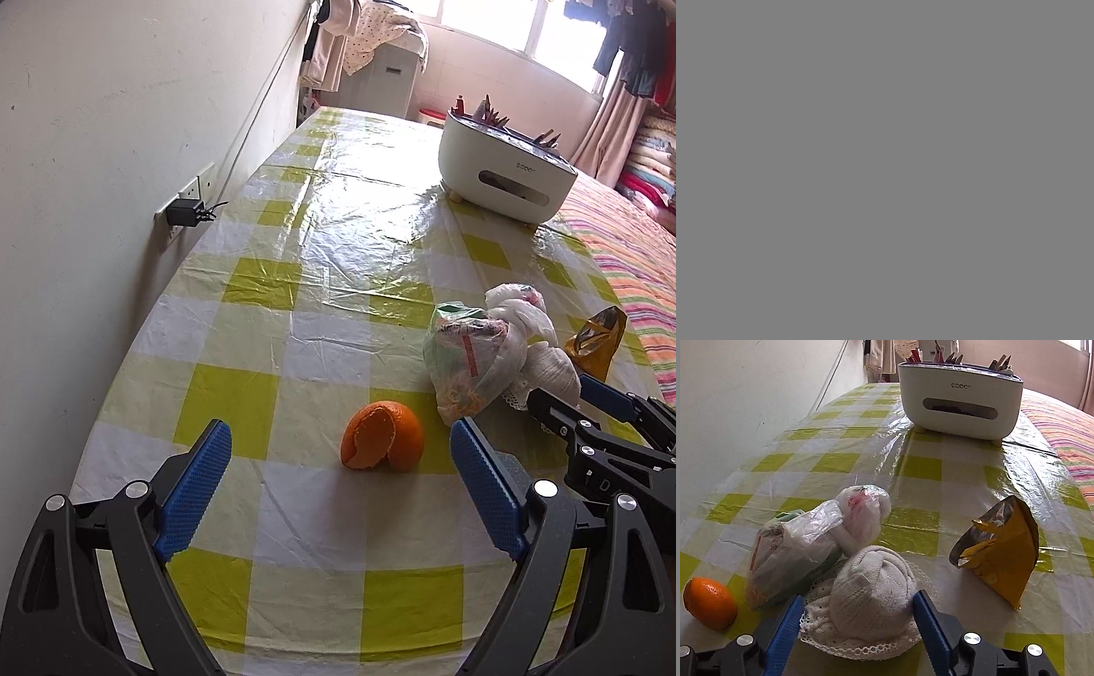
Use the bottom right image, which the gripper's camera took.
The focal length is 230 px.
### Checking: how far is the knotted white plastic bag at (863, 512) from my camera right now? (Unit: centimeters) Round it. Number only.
14

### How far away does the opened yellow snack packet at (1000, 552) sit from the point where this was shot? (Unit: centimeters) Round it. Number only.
13

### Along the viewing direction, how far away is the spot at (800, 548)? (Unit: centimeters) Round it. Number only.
13

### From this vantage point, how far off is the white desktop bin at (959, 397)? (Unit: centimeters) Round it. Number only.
29

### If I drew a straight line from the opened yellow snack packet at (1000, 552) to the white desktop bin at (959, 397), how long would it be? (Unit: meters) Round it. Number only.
0.25

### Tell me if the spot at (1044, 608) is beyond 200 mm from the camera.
No.

